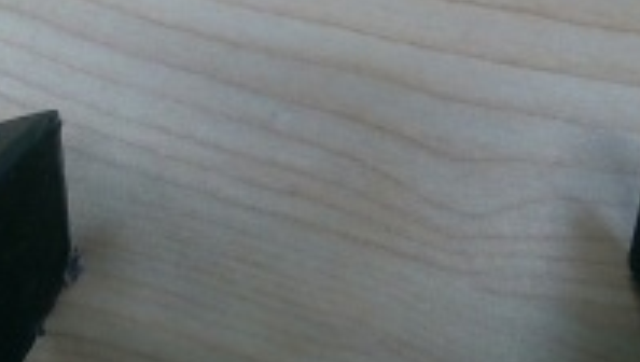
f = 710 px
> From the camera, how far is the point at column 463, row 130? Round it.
Around 11 cm.
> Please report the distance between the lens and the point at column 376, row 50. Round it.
About 12 cm.
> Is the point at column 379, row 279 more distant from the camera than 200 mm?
No
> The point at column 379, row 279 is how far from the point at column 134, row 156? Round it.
Somewhere around 4 cm.
